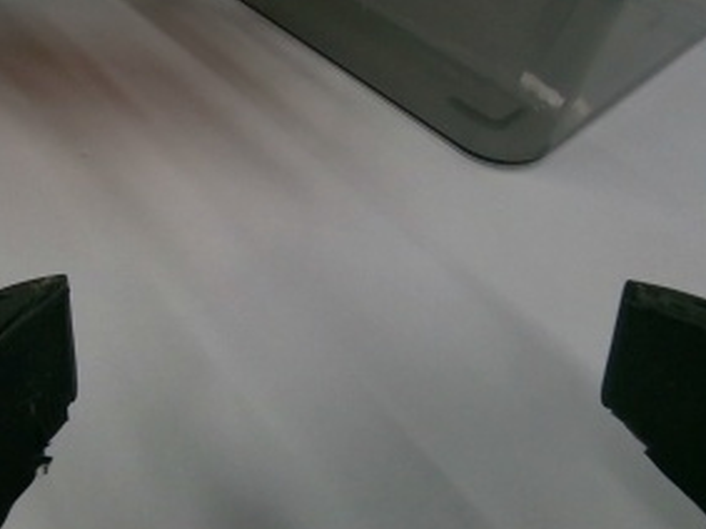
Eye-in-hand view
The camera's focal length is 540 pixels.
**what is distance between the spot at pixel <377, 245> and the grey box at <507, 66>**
Approx. 110 millimeters.

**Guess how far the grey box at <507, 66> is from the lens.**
Approx. 229 millimeters.

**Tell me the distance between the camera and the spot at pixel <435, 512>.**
Approx. 127 millimeters.

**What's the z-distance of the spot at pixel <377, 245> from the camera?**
Approx. 170 millimeters.

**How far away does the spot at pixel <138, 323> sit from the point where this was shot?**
Approx. 145 millimeters.

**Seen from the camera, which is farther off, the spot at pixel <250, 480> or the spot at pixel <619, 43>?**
The spot at pixel <619, 43>.

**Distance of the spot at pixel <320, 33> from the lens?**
Approx. 232 millimeters.

